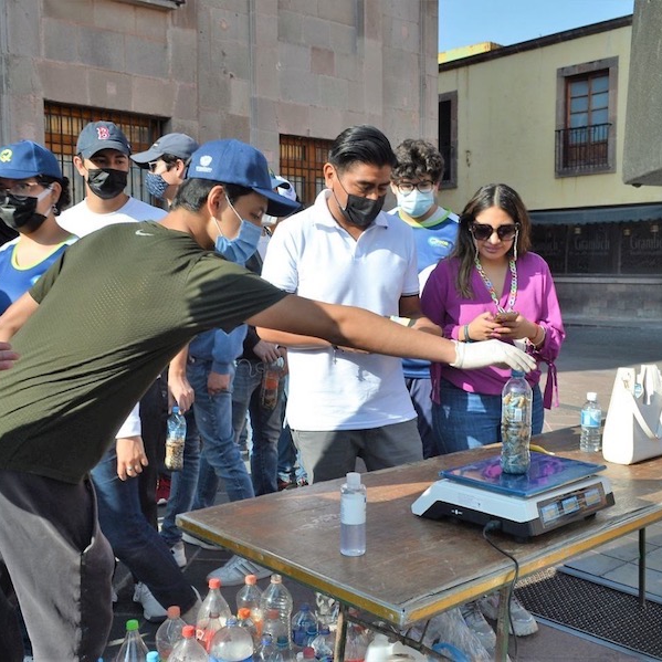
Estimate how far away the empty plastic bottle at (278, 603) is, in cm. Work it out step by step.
Opposite edges: (279, 574), (279, 640)
Actual size ~ 25.4 cm
Size in the image = 640 - 574 = 66 px
Focal length ~ 750 px
Depth = focal length * actual size / size in the image = 750 * 25.4 / 66 = 288.6 cm
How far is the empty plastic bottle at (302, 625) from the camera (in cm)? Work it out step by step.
Opposite edges: (303, 603), (305, 646)
Actual size ~ 16.5 cm
Size in the image = sqrt((305 - 303)**2 + (646 - 603)**2) = 43 px
Depth = focal length * actual size / size in the image = 750 * 16.5 / 43 = 287.8 cm
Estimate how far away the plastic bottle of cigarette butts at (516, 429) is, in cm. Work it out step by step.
Opposite edges: (516, 370), (516, 475)
Actual size ~ 33.5 cm
Size in the image = 475 - 370 = 105 px
Depth = focal length * actual size / size in the image = 750 * 33.5 / 105 = 239.3 cm
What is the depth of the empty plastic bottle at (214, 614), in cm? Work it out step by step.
Opposite edges: (219, 579), (200, 641)
Actual size ~ 23.1 cm
Size in the image = sqrt((219 - 200)**2 + (641 - 579)**2) = 65 px
Depth = focal length * actual size / size in the image = 750 * 23.1 / 65 = 266.5 cm
